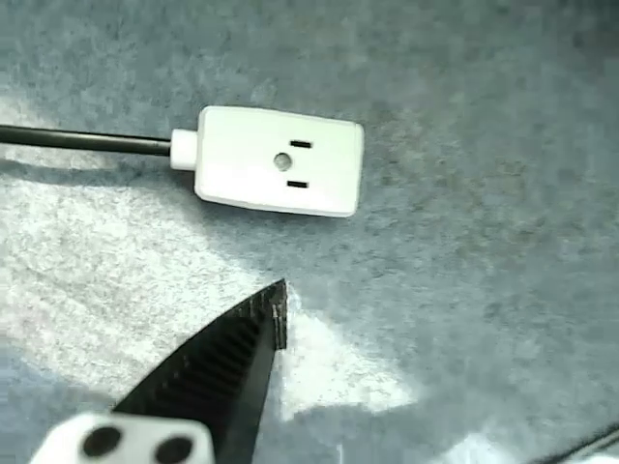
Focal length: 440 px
Operator: What's the minimum gripper opening that fits around the single socket? In inches, please. Just the number.
Robot: 1.1
Operator: What does the single socket measure lengthwise? In inches, please. Just the number.
Robot: 2.2
